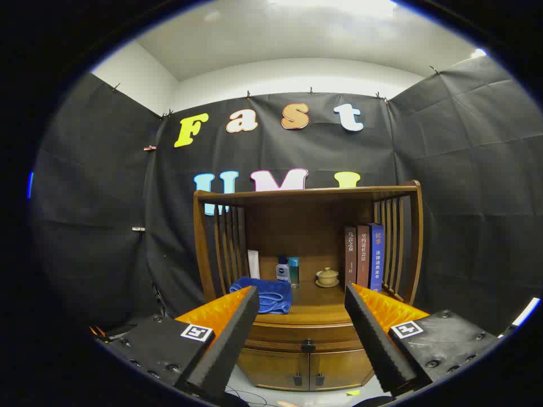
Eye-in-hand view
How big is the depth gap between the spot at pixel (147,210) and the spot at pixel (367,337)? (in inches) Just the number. 44.2
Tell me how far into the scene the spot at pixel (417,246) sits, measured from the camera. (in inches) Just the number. 12.7
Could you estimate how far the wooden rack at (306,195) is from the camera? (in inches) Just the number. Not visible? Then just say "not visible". 16.4
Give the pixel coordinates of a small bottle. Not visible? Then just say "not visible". (282,270)
